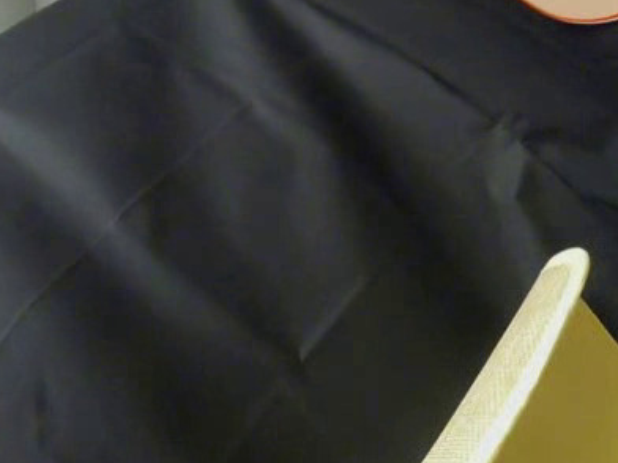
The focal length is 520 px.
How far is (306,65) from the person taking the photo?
954 millimetres

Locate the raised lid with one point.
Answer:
[478,422]

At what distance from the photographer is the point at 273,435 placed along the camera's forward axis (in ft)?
2.215

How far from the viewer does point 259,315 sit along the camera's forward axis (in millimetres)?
752

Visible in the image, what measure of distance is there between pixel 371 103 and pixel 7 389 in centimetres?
80.7

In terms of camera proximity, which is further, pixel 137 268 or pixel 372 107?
pixel 372 107

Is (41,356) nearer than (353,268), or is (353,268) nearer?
(41,356)

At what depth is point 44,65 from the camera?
0.851m

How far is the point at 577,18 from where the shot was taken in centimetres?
66.2

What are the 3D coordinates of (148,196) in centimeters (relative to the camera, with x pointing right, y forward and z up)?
(-25.0, 79.0, 7.3)

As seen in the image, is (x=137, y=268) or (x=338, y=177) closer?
(x=137, y=268)

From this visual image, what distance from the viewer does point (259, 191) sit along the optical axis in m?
0.849

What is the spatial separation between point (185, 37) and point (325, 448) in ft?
2.941

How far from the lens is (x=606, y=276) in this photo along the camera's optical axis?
851mm

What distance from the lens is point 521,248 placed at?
34.89 inches

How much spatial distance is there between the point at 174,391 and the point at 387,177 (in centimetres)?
54.4

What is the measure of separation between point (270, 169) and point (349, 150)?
0.473 feet

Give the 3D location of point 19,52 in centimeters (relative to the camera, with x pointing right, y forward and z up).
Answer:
(-56.6, 85.0, 44.1)
